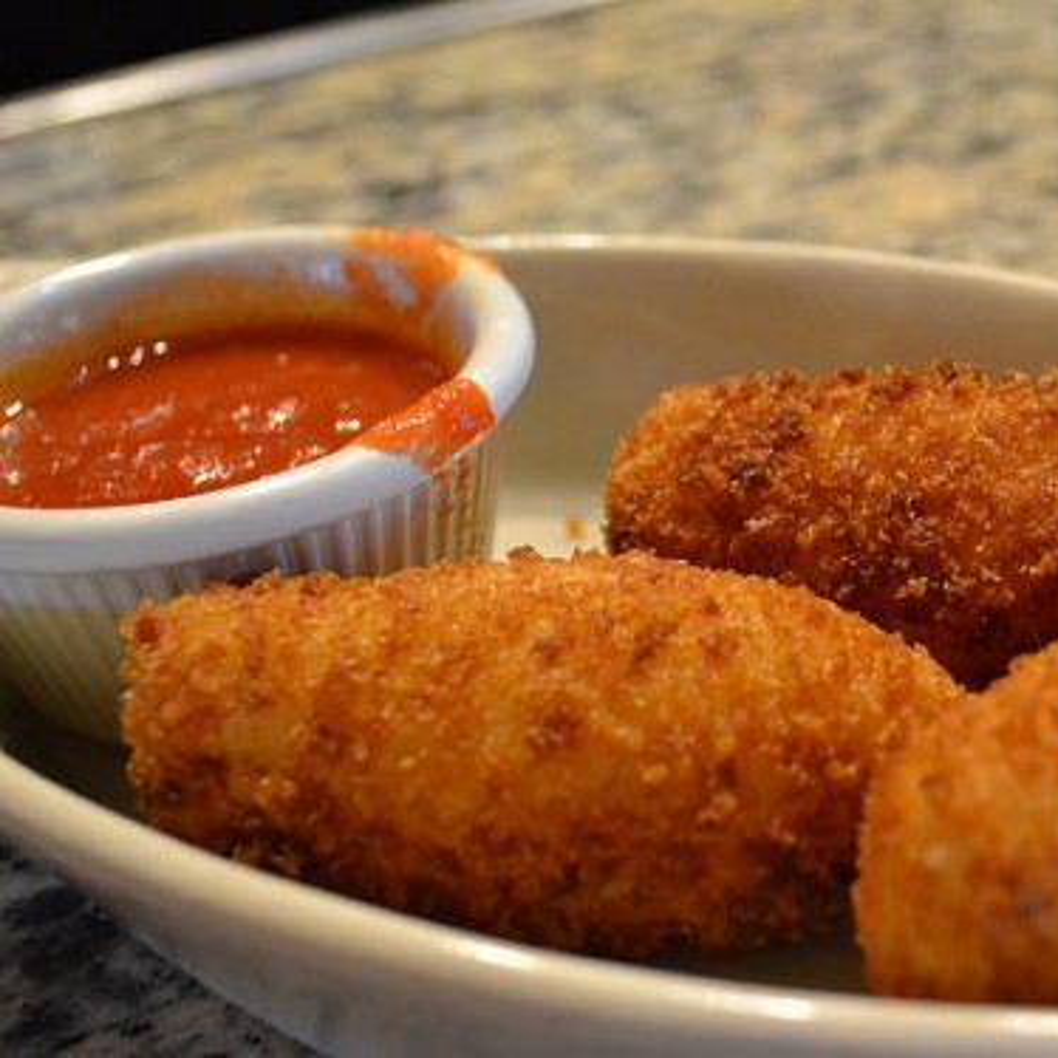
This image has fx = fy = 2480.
[INFO] the point at [377, 756] vs the point at [108, 479] farther: point at [108, 479]
[INFO] camera range to the fried croquette at pixel [530, 742] (centimetres): 26
[INFO] camera-to-point at [182, 555] distance (centimetres): 28
[INFO] the point at [575, 867] depth value (centimetres): 26
[INFO] line length the point at [108, 479] to the fried croquette at pixel [530, 742] (centimetres): 8
[INFO] line length the point at [182, 555] to the point at [575, 867] (centimetres): 6
